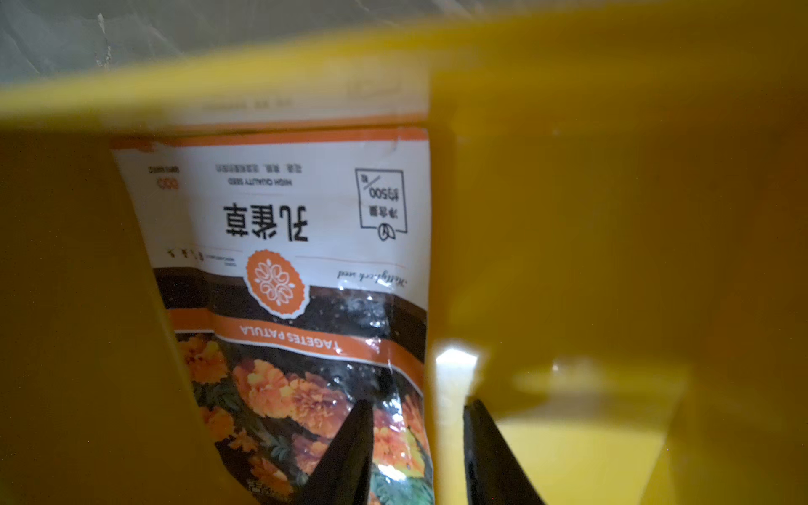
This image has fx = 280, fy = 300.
Operator: Should the end effector go left or right so it's aligned with the marigold bag @ (297, 262)?
A. right
B. left
Robot: B. left
Operator: How far in front of the end effector tip, along its axis, is the marigold bag @ (297, 262)?
A. 0.012 meters
B. 0.022 meters
Robot: B. 0.022 meters
